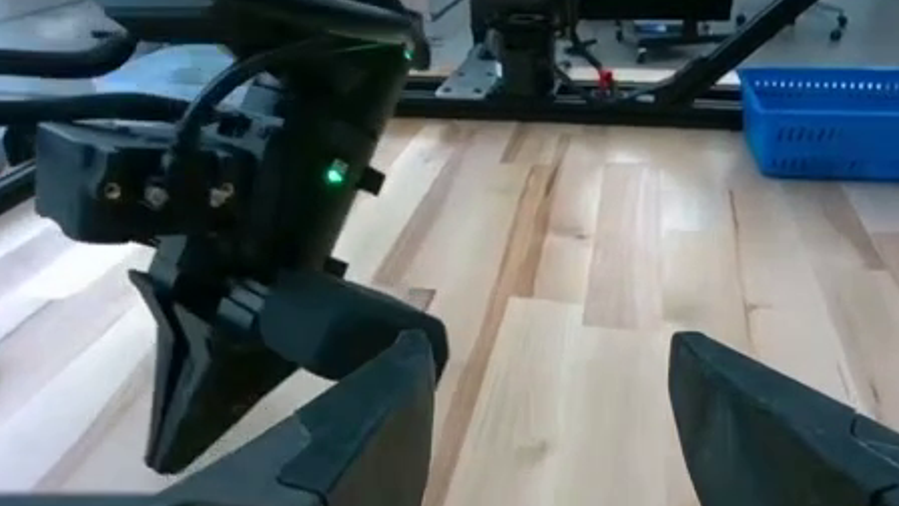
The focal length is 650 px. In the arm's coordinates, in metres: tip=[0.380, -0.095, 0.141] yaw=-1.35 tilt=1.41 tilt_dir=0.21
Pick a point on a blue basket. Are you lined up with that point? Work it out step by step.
Blue basket: pixel (871, 125)
Spot straight below the gripper: below the picture
Offset right in the picture ≈ 0.259 m
Offset up in the picture ≈ 0.355 m
Picture right, in the arm's axes = (cos(yaw), sin(yaw)) = (cos(-1.35), sin(-1.35)) = (0.219, -0.976)
Picture up, in the arm's axes = (-sin(yaw), cos(yaw)) = (0.976, 0.219)
Move = offset right × picture right + offset up × picture up = 0.259 × (0.219, -0.976) + 0.355 × (0.976, 0.219) = (0.403, -0.175) m
New position = tip + move = (0.380, -0.095) + (0.403, -0.175) = (0.783, -0.270) m
Length of the move = √(0.403² + (-0.175)²) = 0.439 m
Lined up (within 0.02 m)? 0.439 ≥ 0.02, so no
